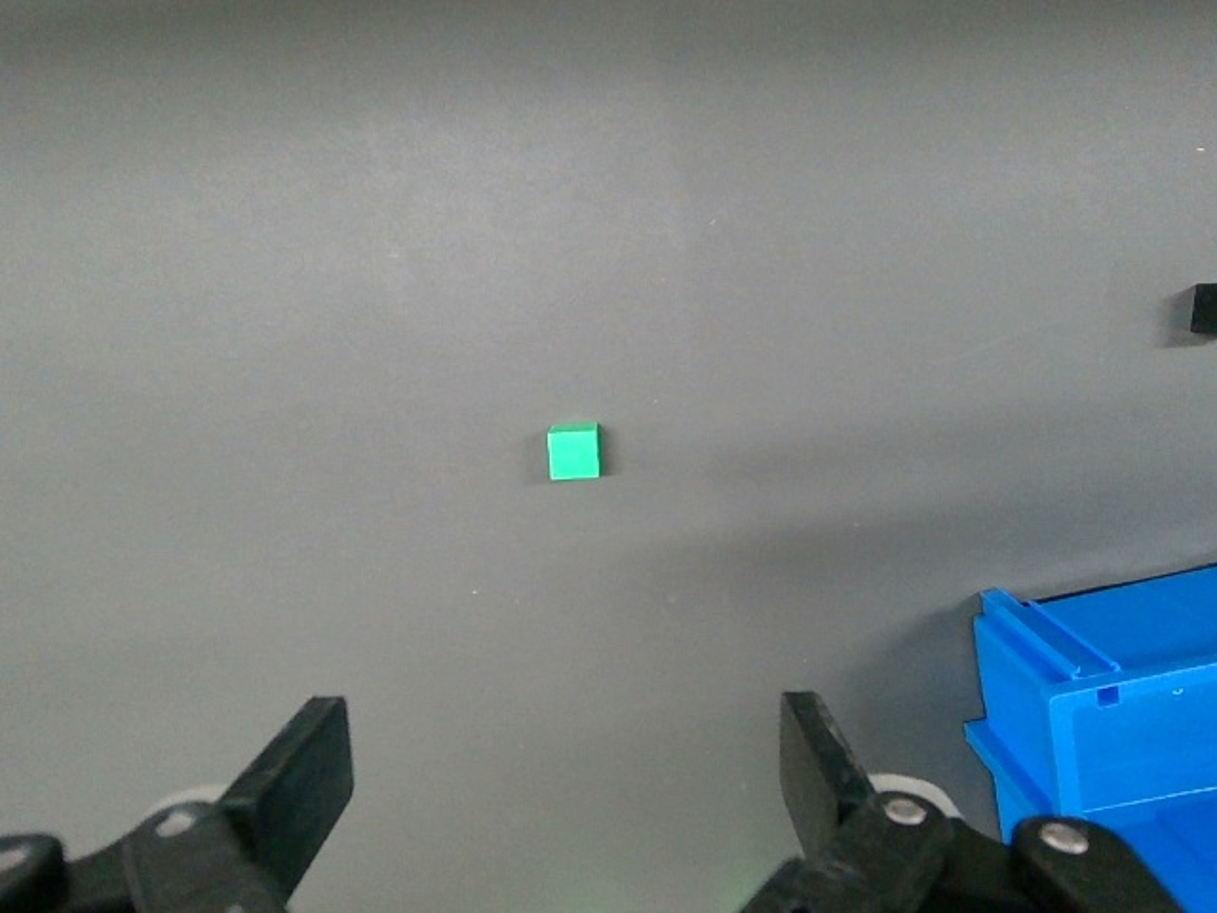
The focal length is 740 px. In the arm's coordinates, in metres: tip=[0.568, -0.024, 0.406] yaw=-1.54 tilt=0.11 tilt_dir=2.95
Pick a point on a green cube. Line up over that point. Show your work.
Green cube: pixel (573, 442)
Going straight down, the gripper lands at: (613, 443)
Error right in the picture: about -0.029 m
Error up in the picture: about 0.006 m
Picture right, in the arm's axes = (cos(yaw), sin(yaw)) = (cos(-1.54), sin(-1.54)) = (0.031, -1.000)
Picture up, in the arm's axes = (-sin(yaw), cos(yaw)) = (1.000, 0.031)
Move = error right * picture right + error up * picture up = -0.029 * (0.031, -1.000) + 0.006 * (1.000, 0.031) = (0.005, 0.029) m
Target = tip + move = (0.568, -0.024) + (0.005, 0.029) = (0.573, 0.005) m
Length of the move = sqrt(0.005^2 + 0.029^2) = 0.029 m
Lined up to begin with (within 0.02 m)? 0.029 >= 0.02, so no
